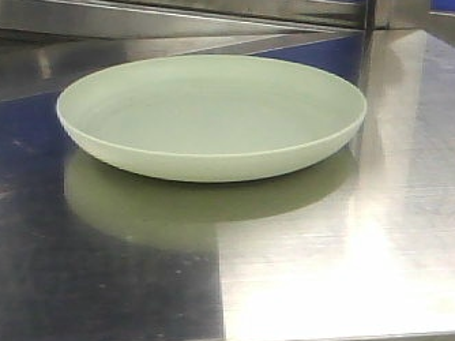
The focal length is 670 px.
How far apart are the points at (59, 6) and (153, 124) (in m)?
0.333
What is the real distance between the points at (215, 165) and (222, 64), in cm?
21.8
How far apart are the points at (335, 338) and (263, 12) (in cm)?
61.3
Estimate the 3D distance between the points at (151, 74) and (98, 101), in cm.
6.7
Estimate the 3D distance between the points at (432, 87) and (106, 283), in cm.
71.7
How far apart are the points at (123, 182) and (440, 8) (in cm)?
62.2
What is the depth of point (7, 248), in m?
0.359
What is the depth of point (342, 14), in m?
0.852
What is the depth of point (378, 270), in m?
0.337
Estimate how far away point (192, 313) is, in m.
0.307
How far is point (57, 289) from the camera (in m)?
0.326
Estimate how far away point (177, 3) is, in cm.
82.6
